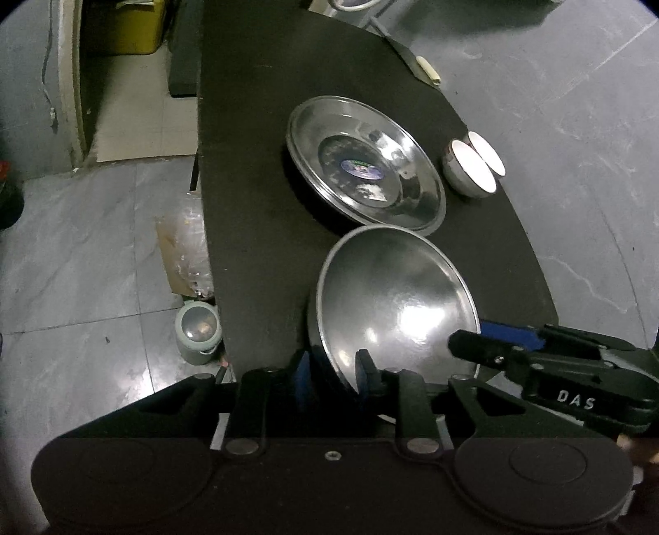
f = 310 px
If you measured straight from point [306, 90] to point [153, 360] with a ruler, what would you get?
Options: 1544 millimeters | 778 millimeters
778 millimeters
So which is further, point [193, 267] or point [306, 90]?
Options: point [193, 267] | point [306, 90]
point [193, 267]
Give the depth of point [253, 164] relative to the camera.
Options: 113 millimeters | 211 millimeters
211 millimeters
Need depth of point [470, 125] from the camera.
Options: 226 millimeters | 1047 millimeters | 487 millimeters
487 millimeters
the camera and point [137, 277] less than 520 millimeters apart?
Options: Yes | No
No
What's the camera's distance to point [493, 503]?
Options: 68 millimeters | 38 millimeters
38 millimeters
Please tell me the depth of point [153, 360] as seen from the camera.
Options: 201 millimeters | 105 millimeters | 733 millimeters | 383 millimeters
733 millimeters
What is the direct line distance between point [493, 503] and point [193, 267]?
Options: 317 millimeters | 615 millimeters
615 millimeters
